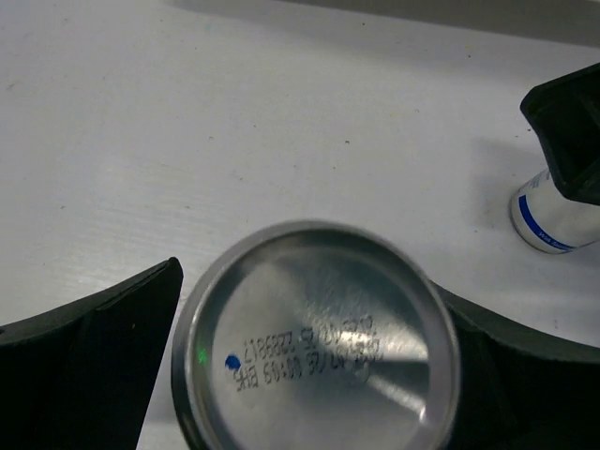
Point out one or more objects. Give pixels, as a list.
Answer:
- silver can [313,348]

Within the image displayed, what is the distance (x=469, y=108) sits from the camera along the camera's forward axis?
0.279m

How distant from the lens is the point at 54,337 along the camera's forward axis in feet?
0.241

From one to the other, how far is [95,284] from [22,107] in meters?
0.120

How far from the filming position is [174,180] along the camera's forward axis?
21.4cm

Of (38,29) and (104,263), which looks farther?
(38,29)

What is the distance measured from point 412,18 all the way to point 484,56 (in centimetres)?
6.9

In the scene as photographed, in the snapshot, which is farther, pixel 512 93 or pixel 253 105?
pixel 512 93

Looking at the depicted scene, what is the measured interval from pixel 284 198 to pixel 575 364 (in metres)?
0.182

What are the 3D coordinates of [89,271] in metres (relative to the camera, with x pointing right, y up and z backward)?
(-0.107, -0.023, -0.187)

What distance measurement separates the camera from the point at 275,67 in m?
0.259

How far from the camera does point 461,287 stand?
8.71 inches

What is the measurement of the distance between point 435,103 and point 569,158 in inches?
5.15

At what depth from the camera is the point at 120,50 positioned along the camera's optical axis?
24.1 centimetres

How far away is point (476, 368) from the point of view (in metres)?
0.078

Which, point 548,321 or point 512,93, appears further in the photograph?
point 512,93

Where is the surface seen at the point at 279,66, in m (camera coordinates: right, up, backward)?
(-0.013, 0.115, -0.260)

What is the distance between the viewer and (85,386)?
84 mm
